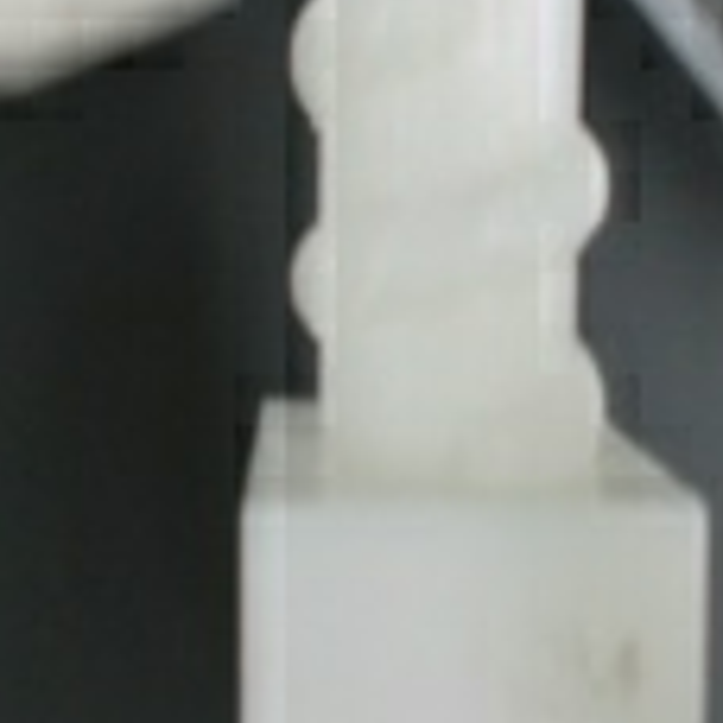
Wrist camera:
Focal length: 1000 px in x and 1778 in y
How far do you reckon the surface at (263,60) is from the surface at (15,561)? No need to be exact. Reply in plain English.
Just about 2 inches.
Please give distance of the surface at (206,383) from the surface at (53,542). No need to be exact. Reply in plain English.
1 inch or so.
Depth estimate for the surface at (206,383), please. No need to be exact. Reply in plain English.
Roughly 6 inches from the viewpoint.
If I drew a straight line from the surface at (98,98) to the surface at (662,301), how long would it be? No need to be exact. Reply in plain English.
Somewhere around 3 inches.
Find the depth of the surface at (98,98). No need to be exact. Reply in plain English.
5 inches from the camera.
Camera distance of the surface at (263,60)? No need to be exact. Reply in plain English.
It's 5 inches away.
